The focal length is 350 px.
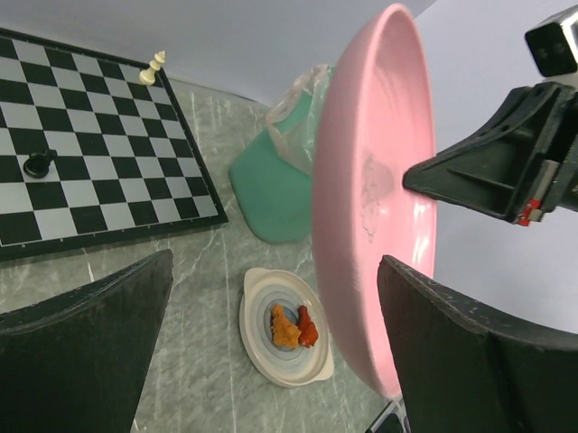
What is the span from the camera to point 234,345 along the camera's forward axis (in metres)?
0.51

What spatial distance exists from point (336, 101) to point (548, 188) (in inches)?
7.48

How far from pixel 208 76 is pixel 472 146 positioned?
596 mm

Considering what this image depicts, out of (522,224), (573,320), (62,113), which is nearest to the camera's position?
(522,224)

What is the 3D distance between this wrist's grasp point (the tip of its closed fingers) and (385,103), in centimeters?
14.6

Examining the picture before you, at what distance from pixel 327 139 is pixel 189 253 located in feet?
1.38

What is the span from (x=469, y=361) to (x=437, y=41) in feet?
2.75

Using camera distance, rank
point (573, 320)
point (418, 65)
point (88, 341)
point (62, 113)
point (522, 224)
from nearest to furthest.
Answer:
point (88, 341)
point (418, 65)
point (522, 224)
point (62, 113)
point (573, 320)

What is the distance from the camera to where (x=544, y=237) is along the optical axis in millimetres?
666

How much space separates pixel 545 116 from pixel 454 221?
55.3 cm

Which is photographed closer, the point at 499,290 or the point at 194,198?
the point at 194,198

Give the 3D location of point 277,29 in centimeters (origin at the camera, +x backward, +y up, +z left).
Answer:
(-66.6, 36.0, 1.9)

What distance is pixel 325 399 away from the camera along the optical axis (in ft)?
1.92

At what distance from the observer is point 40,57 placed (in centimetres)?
47.3

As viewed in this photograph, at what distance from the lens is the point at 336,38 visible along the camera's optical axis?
2.478ft

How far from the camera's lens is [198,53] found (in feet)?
2.13

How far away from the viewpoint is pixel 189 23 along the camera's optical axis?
58.1cm

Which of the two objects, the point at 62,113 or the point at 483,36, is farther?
the point at 483,36

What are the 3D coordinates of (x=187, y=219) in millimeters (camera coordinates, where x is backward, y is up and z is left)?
(-525, -1, 149)

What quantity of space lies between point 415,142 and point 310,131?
255 millimetres

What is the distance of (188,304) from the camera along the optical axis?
0.49 meters

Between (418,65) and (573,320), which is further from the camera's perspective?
(573,320)

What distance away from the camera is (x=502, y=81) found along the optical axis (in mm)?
685

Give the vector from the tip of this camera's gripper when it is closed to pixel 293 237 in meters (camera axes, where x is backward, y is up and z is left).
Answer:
(-0.487, -0.016, -0.015)

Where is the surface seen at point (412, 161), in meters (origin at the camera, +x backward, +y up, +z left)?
(-0.271, 0.044, -0.096)

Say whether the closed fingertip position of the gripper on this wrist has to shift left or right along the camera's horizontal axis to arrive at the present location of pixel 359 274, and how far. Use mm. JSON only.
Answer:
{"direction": "right", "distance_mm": 34}

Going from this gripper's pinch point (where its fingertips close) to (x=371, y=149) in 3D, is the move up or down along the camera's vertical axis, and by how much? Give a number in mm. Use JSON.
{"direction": "up", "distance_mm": 60}
